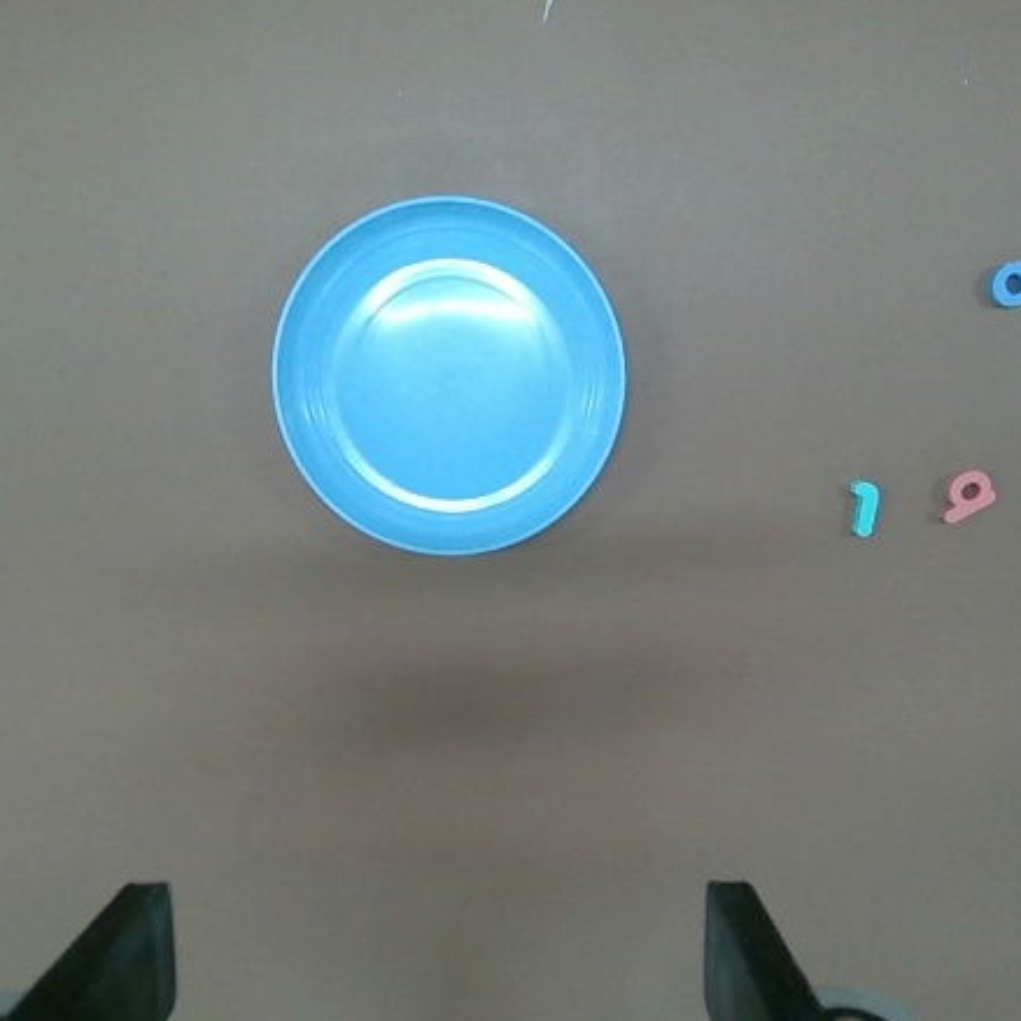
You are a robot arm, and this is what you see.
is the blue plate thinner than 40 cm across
Yes.

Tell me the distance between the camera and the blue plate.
51.8 cm.

